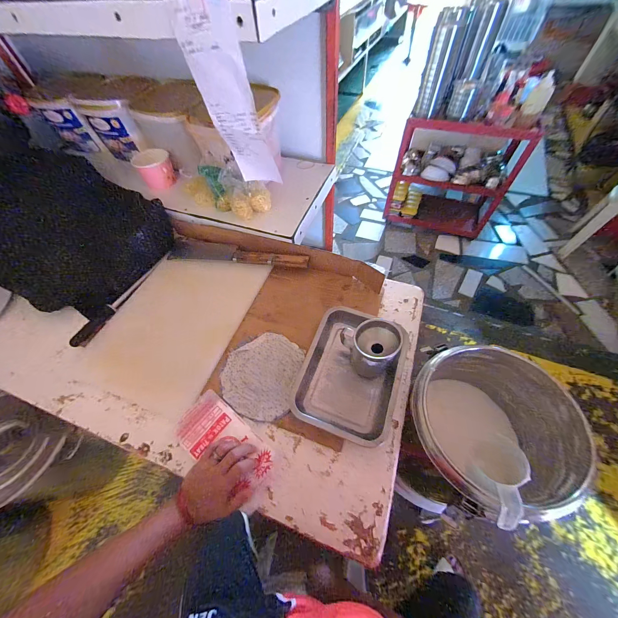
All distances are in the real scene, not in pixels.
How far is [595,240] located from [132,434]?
2681 mm

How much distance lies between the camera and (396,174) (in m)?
1.644

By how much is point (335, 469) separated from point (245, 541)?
0.579 feet

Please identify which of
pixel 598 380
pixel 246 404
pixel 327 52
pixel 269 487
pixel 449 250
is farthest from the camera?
pixel 449 250

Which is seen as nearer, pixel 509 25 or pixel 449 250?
pixel 509 25

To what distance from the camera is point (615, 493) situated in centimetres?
98.4

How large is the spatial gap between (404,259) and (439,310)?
1.478ft

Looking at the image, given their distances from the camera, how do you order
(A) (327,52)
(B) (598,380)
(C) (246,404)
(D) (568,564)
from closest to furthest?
(C) (246,404), (A) (327,52), (D) (568,564), (B) (598,380)

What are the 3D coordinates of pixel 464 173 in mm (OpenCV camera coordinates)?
(872, -760, 1453)

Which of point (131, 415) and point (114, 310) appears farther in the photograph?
point (114, 310)

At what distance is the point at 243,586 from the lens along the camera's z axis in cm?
37.3

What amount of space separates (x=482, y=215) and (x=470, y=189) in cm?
18.3

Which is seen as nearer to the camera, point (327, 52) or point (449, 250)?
point (327, 52)

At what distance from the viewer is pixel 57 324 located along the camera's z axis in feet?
2.151

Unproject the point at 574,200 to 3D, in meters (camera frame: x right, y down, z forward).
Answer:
(1.967, -0.805, 1.929)

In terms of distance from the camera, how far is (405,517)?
3.324 feet

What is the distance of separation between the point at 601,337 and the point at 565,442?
1534 millimetres

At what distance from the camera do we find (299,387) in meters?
0.502

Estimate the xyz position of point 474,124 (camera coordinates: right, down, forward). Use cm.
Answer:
(90.9, -101.0, 142.4)

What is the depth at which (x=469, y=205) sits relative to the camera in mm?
1675

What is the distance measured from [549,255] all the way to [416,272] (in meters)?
0.837

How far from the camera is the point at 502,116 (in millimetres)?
1305

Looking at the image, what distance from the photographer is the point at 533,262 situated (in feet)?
5.334
